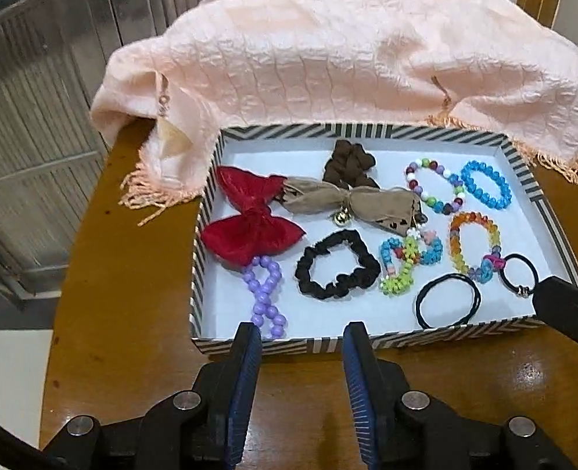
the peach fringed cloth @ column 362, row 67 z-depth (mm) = 361
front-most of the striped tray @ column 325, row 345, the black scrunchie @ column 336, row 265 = striped tray
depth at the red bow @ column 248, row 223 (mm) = 297
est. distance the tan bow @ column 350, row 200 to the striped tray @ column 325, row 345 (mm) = 134
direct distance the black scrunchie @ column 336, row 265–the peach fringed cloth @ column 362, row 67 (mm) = 227
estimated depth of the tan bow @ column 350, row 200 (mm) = 310
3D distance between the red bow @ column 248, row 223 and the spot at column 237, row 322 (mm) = 82
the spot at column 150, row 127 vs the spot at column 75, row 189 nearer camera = spot at column 150, row 127
